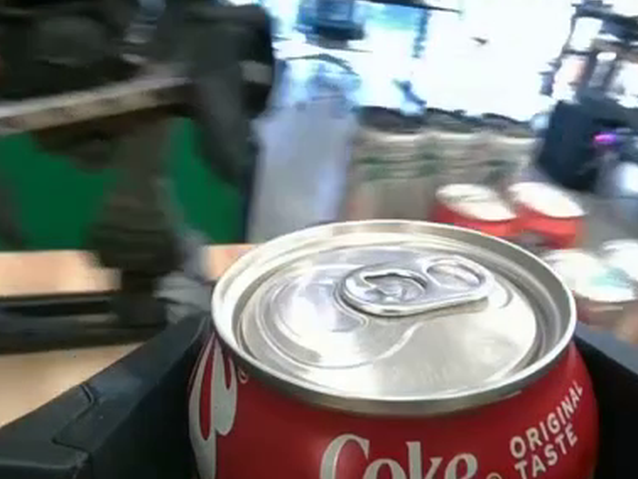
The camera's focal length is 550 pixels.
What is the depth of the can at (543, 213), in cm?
41.8
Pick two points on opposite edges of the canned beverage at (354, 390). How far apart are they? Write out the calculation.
True size ≈ 6.1 cm
Edge pixels: (191, 390), (591, 390)
Size in pixels = 591 - 191 = 400 px
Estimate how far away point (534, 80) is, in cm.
441.5
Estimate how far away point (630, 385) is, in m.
0.079
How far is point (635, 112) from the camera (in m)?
3.113
